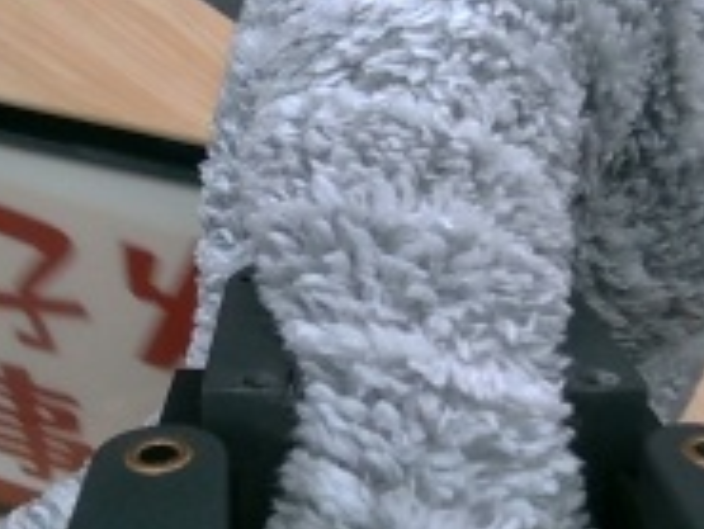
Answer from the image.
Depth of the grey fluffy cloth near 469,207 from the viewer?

0.081 meters

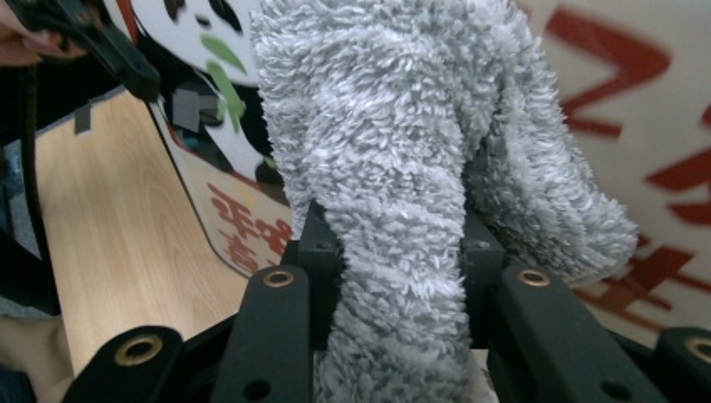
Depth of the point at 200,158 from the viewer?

0.241 meters

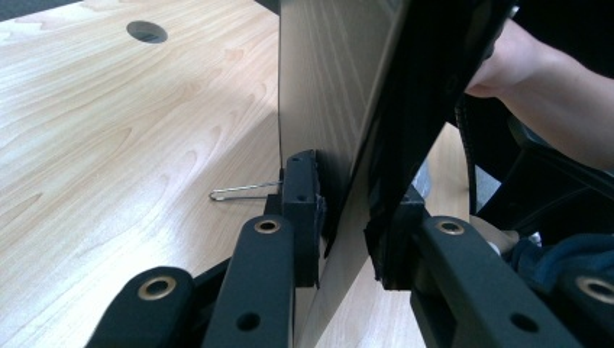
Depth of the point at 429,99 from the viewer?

0.057 meters

